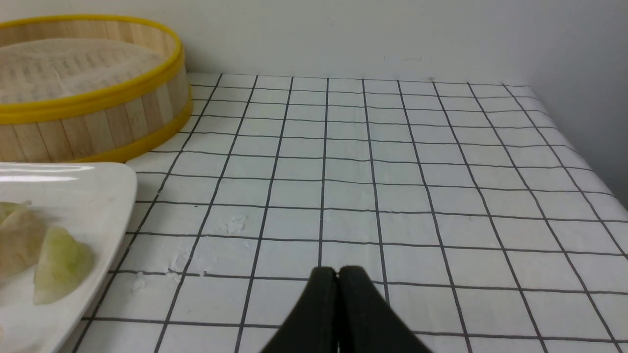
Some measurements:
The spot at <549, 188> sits 39 centimeters from the camera.
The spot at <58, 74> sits 50 centimeters from the camera.
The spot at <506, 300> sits 29 centimeters from the camera.
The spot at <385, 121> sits 49 centimeters from the camera.
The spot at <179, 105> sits 46 centimeters from the camera.
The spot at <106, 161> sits 41 centimeters from the camera.
